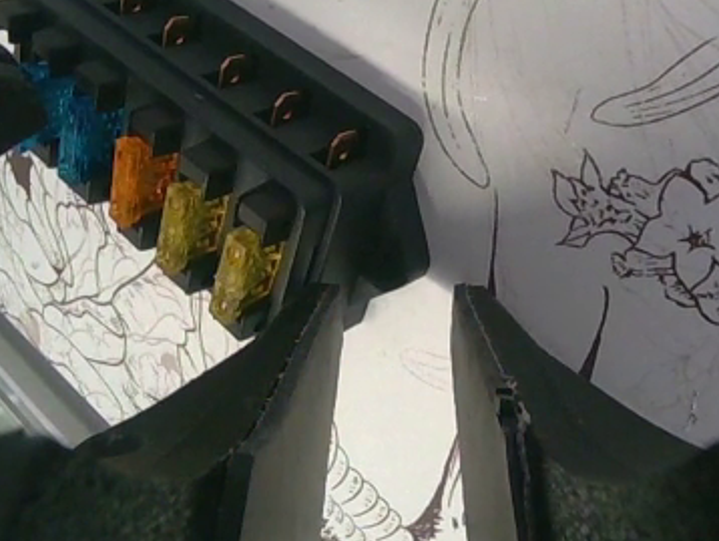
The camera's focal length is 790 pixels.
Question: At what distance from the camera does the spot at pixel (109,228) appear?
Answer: 23.2 centimetres

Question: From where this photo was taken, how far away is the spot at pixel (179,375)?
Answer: 23.6 centimetres

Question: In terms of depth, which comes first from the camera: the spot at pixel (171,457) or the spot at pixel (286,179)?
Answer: the spot at pixel (171,457)

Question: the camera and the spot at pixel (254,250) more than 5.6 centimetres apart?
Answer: yes

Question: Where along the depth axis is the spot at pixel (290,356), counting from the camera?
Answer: 10.5 centimetres

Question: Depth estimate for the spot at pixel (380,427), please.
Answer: 18.5 centimetres

